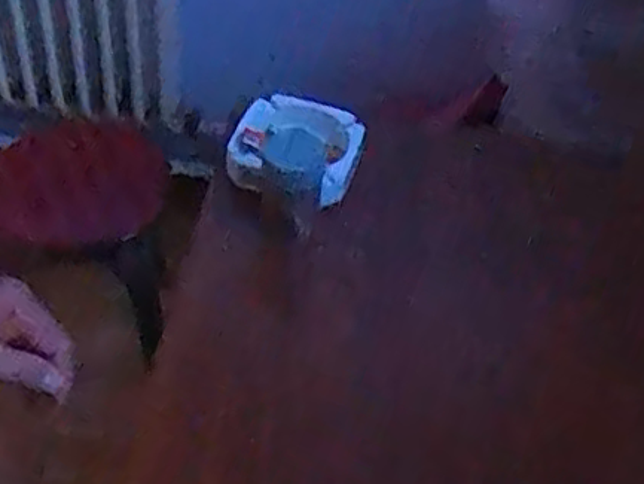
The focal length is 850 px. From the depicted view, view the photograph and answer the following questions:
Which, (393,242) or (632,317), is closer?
(632,317)

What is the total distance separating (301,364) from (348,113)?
28.6 cm

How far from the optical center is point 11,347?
511mm

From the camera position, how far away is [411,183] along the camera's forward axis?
0.791m

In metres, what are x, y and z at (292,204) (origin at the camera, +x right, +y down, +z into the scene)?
(-0.025, -0.032, 0.726)

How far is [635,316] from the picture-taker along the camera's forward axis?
2.233 ft

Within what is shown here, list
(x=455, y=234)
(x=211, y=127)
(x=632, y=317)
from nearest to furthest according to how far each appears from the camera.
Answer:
(x=632, y=317)
(x=455, y=234)
(x=211, y=127)

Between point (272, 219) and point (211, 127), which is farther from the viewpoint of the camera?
point (211, 127)

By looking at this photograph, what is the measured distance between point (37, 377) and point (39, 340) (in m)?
0.024

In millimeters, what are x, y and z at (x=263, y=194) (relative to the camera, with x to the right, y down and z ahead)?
(-49, -41, 726)

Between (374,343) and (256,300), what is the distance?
13.4 cm

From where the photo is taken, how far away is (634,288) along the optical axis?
2.222 feet

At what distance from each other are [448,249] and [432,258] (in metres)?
0.023

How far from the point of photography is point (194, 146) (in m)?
1.420

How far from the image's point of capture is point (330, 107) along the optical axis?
77.3cm

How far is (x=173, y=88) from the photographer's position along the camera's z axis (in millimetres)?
1289

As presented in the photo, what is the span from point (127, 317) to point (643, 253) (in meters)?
0.749

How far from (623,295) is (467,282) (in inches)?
5.95

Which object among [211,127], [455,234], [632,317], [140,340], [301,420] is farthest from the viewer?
[211,127]

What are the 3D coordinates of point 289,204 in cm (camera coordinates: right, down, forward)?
(-2.8, -3.2, 72.6)

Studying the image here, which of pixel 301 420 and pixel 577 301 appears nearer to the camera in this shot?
pixel 577 301

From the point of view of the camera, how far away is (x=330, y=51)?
88.0cm

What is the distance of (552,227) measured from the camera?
701mm
